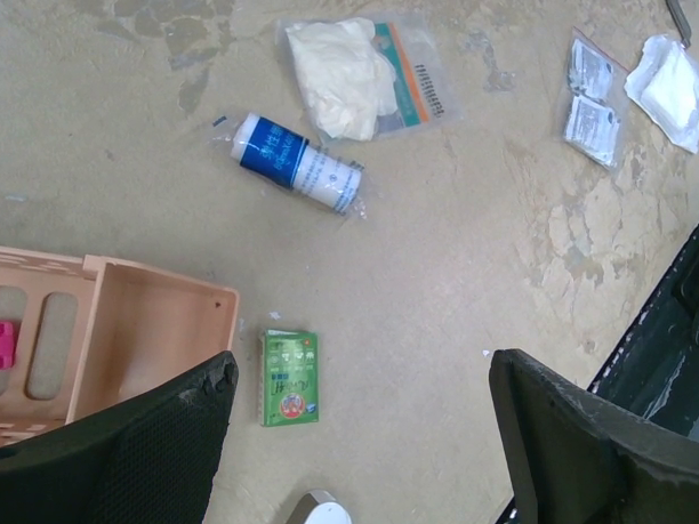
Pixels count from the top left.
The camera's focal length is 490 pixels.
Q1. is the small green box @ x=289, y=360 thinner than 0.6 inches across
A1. no

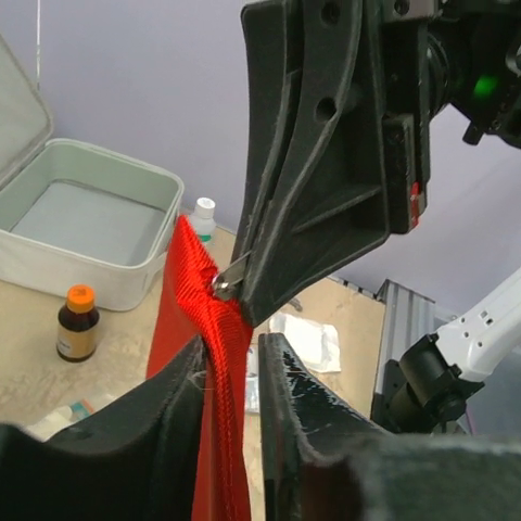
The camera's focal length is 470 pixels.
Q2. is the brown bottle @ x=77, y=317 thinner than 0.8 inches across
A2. no

